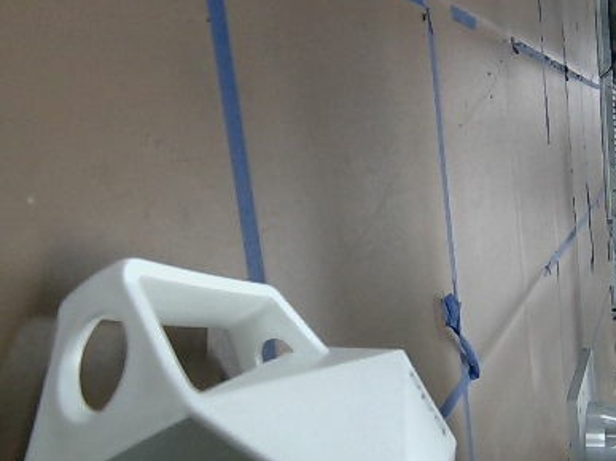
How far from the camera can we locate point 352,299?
31.6cm

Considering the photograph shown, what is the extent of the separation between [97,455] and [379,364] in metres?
0.07

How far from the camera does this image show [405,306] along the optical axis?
37.6cm

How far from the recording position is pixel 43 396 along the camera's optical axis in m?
0.15

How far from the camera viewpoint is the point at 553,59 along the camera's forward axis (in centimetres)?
96.2

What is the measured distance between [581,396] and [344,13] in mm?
816

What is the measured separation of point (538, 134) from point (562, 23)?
34.9 centimetres

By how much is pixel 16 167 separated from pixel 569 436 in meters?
0.90

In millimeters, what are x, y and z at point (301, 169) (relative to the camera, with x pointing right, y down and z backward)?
(-2, -23, -280)

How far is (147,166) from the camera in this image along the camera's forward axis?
0.653 ft

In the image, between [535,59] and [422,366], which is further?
[535,59]

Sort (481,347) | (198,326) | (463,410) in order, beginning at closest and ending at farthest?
(198,326) → (463,410) → (481,347)

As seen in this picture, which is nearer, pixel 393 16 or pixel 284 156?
pixel 284 156

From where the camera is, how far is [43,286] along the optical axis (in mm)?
164

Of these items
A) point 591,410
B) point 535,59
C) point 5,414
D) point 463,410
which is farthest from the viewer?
point 591,410

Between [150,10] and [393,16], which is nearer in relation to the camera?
[150,10]

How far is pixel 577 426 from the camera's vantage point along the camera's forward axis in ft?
3.00

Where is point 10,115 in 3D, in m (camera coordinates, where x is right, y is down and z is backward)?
(-0.061, -0.024, -0.160)

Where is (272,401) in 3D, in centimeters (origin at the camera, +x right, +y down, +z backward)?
(-0.7, 3.6, -15.2)

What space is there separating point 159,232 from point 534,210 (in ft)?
2.06

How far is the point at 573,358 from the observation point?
1.01 m

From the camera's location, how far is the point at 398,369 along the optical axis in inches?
7.47
